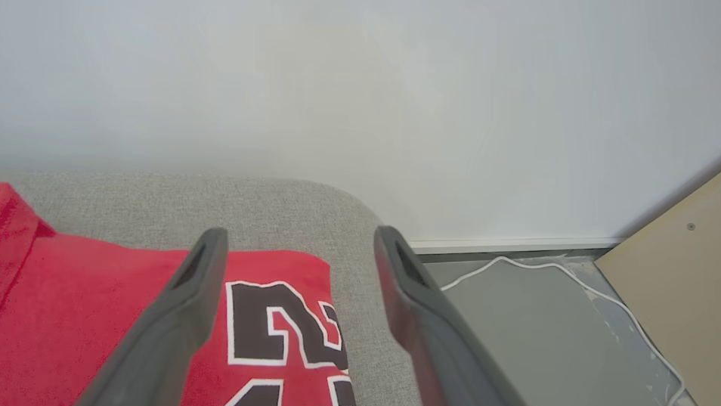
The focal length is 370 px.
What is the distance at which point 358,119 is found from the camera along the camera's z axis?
17.93 inches

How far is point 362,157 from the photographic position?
510mm

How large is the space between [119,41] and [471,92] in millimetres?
389

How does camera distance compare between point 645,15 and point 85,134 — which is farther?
point 645,15

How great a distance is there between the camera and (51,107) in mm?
305

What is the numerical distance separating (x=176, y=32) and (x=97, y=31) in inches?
2.45

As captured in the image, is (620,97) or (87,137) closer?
(87,137)

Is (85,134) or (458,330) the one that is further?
(85,134)

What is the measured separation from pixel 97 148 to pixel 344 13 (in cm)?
28.9

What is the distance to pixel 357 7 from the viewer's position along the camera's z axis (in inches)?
13.64

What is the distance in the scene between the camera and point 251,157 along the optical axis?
451 mm

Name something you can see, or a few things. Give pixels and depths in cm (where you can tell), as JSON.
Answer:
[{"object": "plain white wall", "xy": [314, 40], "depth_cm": 35.9}, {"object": "grey floor", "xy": [532, 350]}, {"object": "thin white cord", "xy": [510, 264]}]

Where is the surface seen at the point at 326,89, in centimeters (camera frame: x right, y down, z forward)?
(-3.8, -12.6, 40.9)

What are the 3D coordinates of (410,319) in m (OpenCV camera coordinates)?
(0.010, 0.024, 0.081)

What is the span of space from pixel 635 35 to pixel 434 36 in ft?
0.91

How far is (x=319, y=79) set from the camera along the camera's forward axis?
39.5 cm

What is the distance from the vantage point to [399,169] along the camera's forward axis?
1.817 feet

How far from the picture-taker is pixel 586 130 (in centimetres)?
60.7
